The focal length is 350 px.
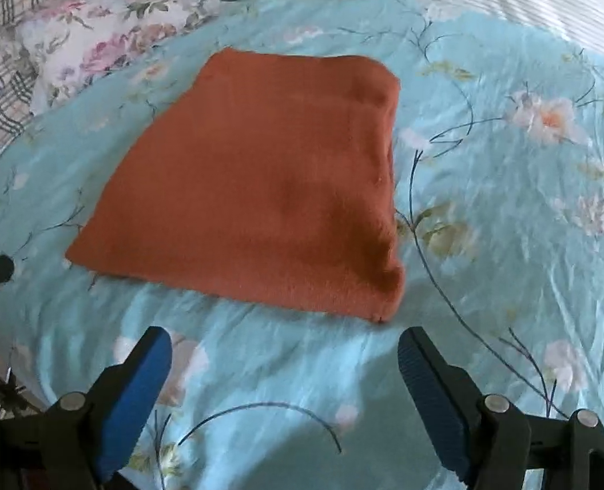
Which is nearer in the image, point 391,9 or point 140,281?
point 140,281

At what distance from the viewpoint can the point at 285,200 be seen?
228mm

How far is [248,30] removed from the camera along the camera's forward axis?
507mm

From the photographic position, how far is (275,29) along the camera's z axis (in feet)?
1.603

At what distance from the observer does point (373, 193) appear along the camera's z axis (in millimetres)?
221

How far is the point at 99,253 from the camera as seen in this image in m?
0.228

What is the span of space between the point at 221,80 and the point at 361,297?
295mm

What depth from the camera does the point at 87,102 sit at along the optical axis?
46.6cm

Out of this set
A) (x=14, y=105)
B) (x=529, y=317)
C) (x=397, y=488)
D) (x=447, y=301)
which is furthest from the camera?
(x=14, y=105)

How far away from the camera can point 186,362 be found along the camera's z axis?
191 mm

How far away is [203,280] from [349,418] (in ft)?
0.386

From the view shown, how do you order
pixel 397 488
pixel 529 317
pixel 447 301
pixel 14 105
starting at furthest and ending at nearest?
pixel 14 105 → pixel 447 301 → pixel 529 317 → pixel 397 488

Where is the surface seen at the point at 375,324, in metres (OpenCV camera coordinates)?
(0.043, 0.046, 0.200)

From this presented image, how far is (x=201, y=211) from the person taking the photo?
0.754 feet

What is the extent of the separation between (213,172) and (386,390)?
187 mm

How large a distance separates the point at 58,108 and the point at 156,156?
1.353 feet

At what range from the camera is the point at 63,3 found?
1.454 feet

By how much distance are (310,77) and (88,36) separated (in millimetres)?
476

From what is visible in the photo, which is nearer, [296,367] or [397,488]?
[397,488]

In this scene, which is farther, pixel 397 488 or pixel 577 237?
pixel 577 237

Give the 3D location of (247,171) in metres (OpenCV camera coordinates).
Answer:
(-0.038, -0.052, 0.245)

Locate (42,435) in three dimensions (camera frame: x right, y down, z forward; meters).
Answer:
(-0.058, 0.044, 0.055)

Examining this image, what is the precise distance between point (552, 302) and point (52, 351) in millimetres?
339
